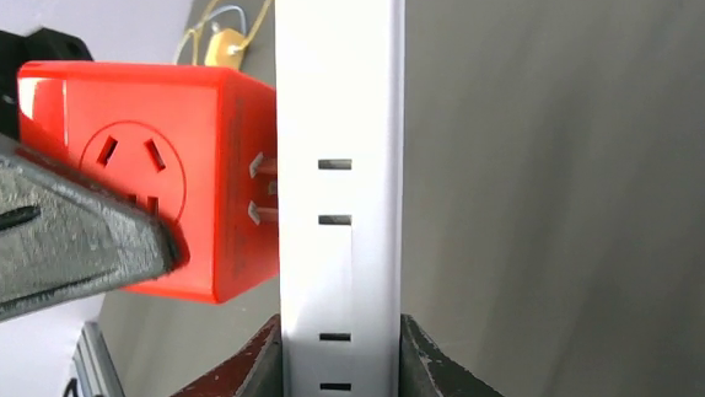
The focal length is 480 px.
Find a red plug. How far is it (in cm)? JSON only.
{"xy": [179, 139], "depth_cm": 11.8}
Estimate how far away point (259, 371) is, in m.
0.10
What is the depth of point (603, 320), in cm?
19.9
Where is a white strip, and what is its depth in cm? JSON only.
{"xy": [340, 11], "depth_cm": 9.9}
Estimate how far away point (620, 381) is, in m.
0.19
